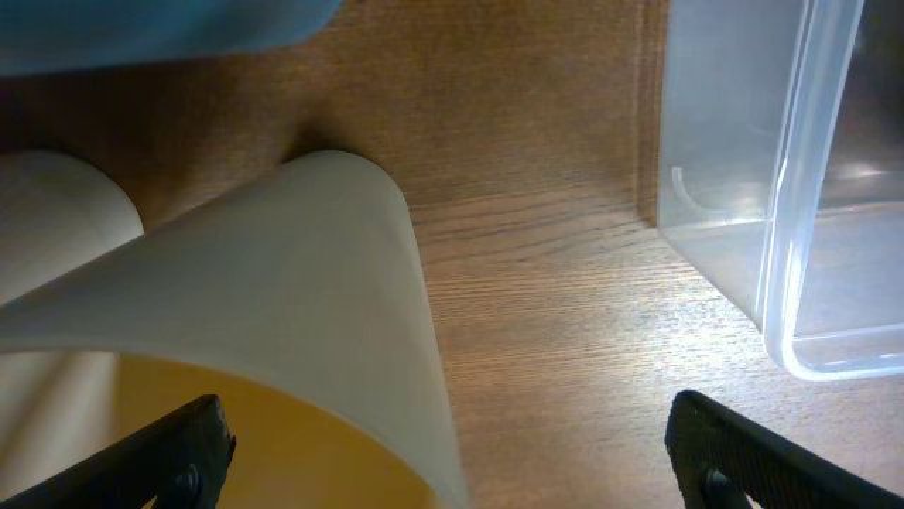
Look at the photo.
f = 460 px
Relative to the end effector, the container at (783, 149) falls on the right.
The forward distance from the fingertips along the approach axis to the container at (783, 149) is 5.1 centimetres.
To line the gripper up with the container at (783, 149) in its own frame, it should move 8.9 centimetres to the right and 4.4 centimetres up.
